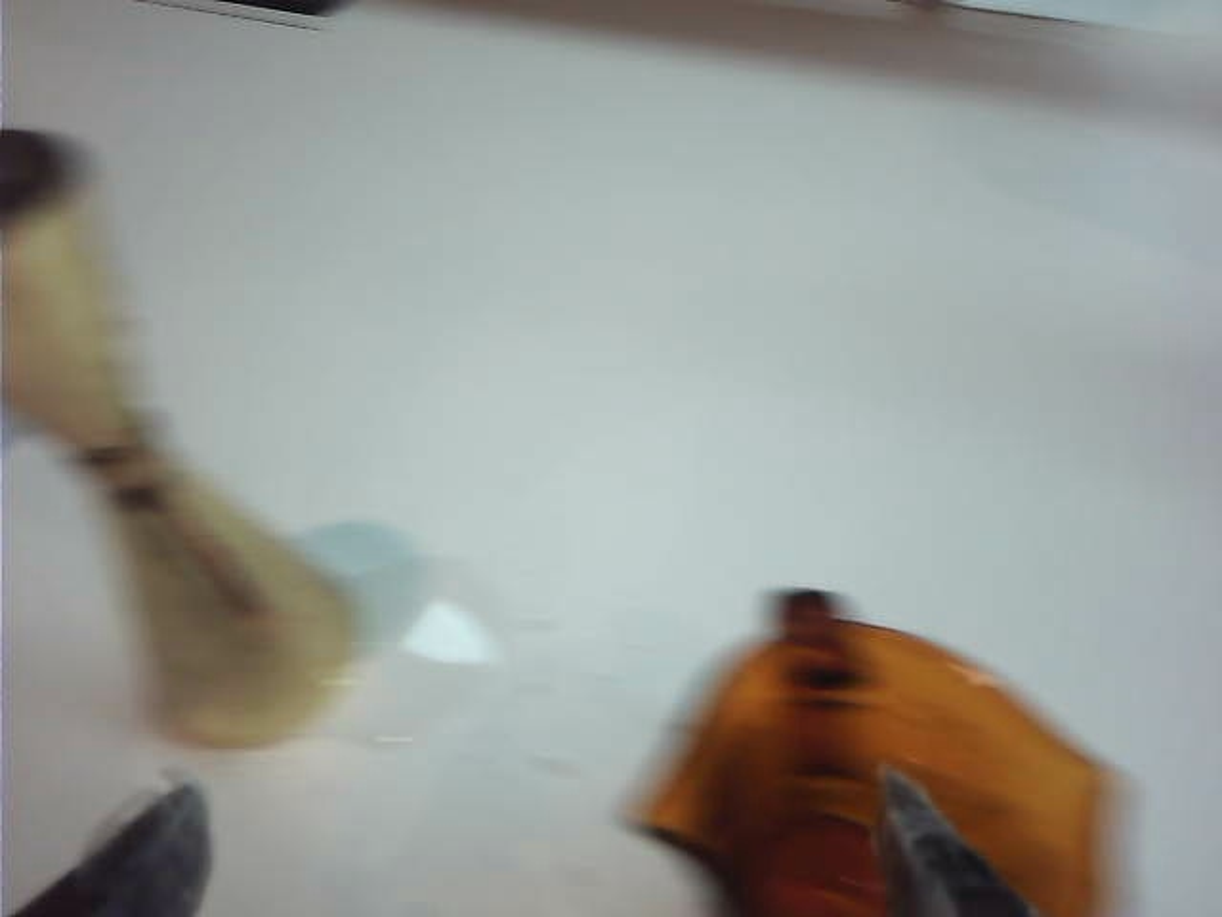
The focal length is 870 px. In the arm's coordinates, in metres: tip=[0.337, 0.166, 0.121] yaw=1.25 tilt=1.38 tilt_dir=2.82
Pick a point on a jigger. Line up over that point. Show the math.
Jigger: at (134, 514)
Where the gripper would land: below the image
Gap right in the image ≈ -0.086 m
Gap up in the image ≈ 0.067 m
Image right, in the arm's axes = (cos(yaw), sin(yaw)) = (cos(1.25), sin(1.25)) = (0.315, 0.949)
Image up, in the arm's axes = (-sin(yaw), cos(yaw)) = (-0.949, 0.315)
Move = gap right × image right + gap up × image up = -0.086 × (0.315, 0.949) + 0.067 × (-0.949, 0.315) = (-0.091, -0.061) m
Target = tip + move = (0.337, 0.166) + (-0.091, -0.061) = (0.246, 0.105) m
Length of the move = √((-0.091)² + (-0.061)²) = 0.110 m
Lined up before the move (within 0.02 m)? 0.110 ≥ 0.02, so no
